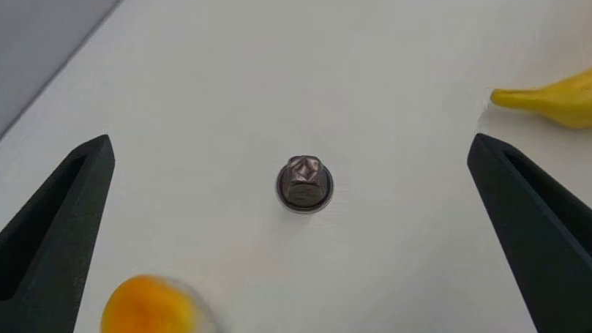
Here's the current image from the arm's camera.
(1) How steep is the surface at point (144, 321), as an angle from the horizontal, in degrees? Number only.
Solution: 6
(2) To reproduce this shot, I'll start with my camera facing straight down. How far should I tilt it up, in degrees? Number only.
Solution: 22
